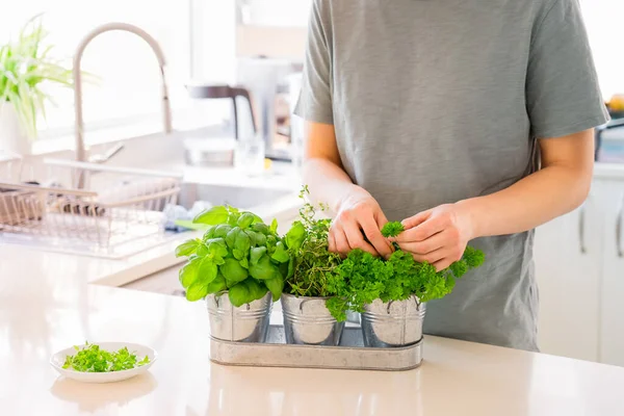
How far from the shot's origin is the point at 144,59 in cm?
342

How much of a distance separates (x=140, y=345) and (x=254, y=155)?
174 cm

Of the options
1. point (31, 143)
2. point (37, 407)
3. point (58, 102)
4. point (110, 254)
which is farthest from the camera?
point (58, 102)

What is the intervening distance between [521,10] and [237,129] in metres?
2.02

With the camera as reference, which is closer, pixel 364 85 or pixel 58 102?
pixel 364 85

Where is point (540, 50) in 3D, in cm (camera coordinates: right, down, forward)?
(35, -24, 138)

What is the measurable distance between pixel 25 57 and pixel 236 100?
1.01 metres

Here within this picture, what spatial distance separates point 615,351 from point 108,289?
2.06 meters

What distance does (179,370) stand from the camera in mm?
1204

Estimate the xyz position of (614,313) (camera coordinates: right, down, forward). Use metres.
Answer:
(1.02, 0.36, 3.07)

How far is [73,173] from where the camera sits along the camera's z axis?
243cm

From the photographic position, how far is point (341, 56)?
1480mm

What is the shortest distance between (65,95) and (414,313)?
2.09 metres

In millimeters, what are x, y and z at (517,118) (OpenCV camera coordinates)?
(320, -140, 1422)

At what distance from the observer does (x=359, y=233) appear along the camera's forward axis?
118cm

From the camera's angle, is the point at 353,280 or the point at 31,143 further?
the point at 31,143

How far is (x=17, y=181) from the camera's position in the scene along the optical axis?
2.33m

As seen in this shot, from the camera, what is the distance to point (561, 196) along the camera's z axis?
4.49 ft

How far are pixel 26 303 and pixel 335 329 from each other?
0.61m

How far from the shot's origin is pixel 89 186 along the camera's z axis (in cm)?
244

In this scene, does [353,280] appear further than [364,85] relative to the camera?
No

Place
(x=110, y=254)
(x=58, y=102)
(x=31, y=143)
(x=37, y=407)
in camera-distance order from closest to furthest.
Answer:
(x=37, y=407)
(x=110, y=254)
(x=31, y=143)
(x=58, y=102)

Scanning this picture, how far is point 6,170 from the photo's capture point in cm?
234
